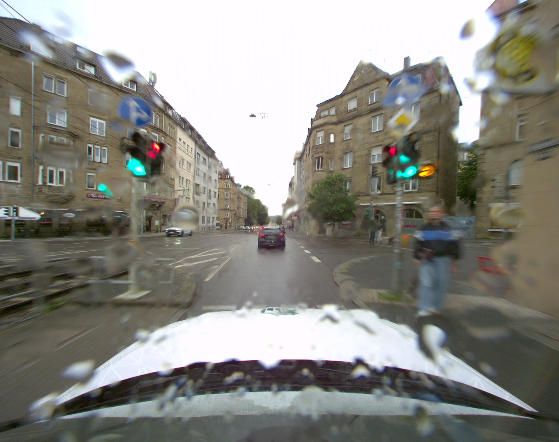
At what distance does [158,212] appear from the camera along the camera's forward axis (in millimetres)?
34390

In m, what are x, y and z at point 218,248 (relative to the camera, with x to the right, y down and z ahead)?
(-3.90, 1.74, 14.34)

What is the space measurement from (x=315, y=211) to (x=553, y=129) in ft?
69.2

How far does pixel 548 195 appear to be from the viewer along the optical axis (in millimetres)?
3479

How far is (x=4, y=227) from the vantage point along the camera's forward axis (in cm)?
2236

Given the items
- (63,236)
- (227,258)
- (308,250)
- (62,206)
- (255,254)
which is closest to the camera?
(227,258)

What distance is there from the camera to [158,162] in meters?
4.53

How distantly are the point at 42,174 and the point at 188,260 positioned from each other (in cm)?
2671

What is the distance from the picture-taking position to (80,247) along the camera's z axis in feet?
46.0

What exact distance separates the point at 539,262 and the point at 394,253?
6.59ft

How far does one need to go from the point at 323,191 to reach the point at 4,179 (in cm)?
3219

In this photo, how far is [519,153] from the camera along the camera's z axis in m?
3.91

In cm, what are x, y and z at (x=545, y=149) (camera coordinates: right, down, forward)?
(414, -108, 355)

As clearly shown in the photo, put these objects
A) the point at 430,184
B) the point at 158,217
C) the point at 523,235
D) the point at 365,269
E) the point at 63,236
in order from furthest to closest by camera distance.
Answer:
1. the point at 158,217
2. the point at 63,236
3. the point at 430,184
4. the point at 365,269
5. the point at 523,235

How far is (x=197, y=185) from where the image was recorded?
1966 inches

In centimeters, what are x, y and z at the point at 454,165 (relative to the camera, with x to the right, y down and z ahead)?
(2093, -653, 2712)

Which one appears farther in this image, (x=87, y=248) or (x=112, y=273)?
(x=87, y=248)

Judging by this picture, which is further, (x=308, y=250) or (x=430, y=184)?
(x=430, y=184)

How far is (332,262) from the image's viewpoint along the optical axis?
8.62 metres

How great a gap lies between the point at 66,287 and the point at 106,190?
1153 inches

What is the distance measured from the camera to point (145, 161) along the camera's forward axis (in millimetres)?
4223

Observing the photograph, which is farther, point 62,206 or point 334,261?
point 62,206

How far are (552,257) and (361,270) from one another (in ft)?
12.5
